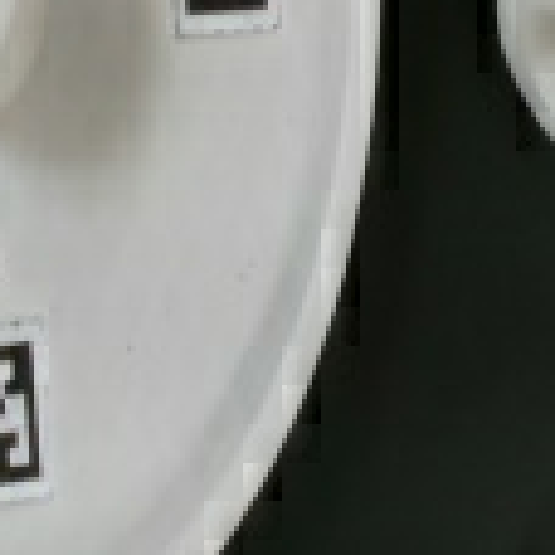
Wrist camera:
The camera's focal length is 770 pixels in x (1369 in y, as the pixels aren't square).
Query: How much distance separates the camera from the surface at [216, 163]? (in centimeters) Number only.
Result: 20.2
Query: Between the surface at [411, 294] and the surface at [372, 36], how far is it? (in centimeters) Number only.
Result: 4.0
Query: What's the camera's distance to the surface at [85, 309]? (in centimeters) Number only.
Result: 20.3
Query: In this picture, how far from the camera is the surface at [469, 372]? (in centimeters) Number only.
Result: 20.8
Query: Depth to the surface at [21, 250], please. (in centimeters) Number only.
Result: 20.2
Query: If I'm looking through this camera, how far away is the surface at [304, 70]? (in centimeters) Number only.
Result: 20.2
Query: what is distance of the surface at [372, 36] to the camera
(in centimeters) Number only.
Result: 20.0
